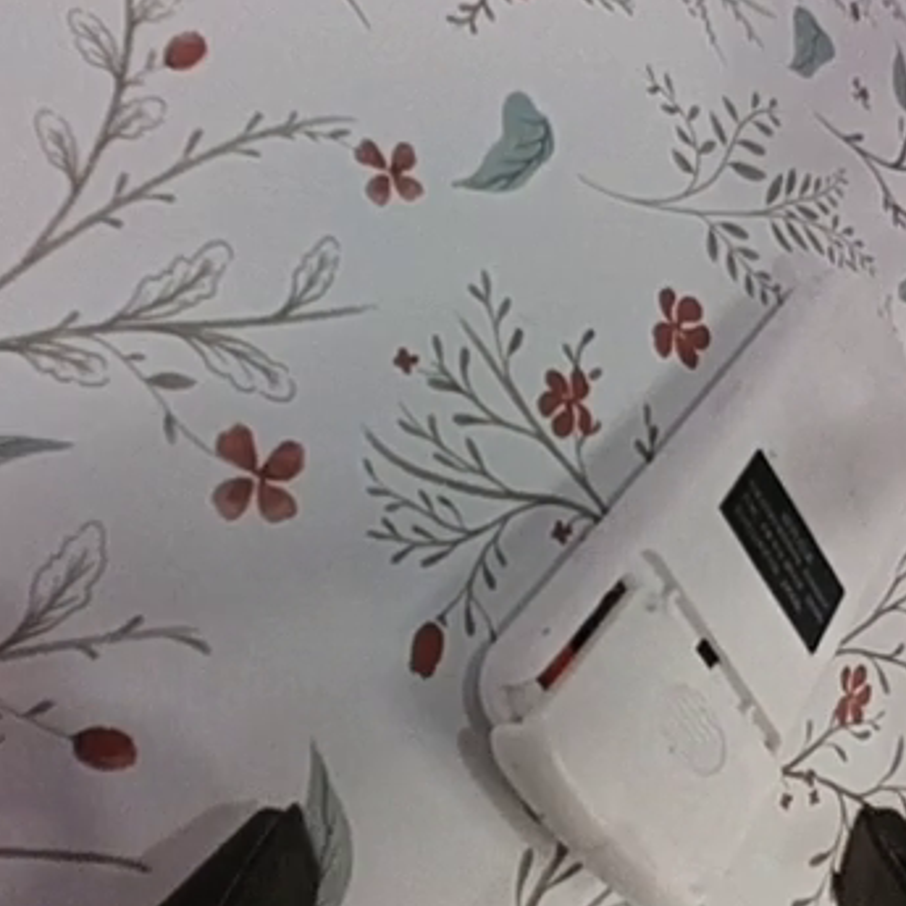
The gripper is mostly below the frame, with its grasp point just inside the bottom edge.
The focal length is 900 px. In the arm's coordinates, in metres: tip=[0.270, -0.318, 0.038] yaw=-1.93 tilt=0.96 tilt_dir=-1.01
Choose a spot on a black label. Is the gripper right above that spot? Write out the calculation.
Black label: pixel (760, 513)
Going straight down, the gripper lands at: (408, 813)
Gap right in the image ≈ 0.059 m
Gap up in the image ≈ 0.049 m
Image right, in the arm's axes = (cos(yaw), sin(yaw)) = (cos(-1.93), sin(-1.93)) = (-0.352, -0.936)
Image up, in the arm's axes = (-sin(yaw), cos(yaw)) = (0.936, -0.352)
Move = gap right × image right + gap up × image up = 0.059 × (-0.352, -0.936) + 0.049 × (0.936, -0.352) = (0.025, -0.072) m
New position = tip + move = (0.270, -0.318) + (0.025, -0.072) = (0.295, -0.390) m
Distance to move = √(0.025² + (-0.072)²) = 0.076 m
Lined up (within 0.02 m)? 0.076 ≥ 0.02, so no
